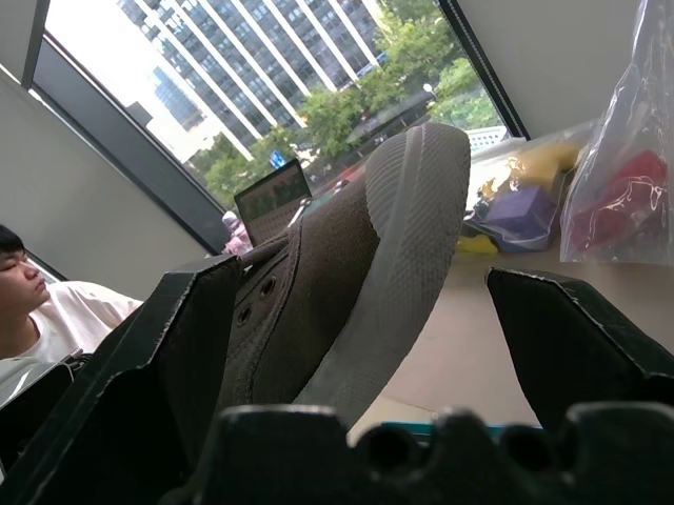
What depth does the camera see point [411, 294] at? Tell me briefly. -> Close to 106 millimeters.
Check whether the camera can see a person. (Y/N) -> Y
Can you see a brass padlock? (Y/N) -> N
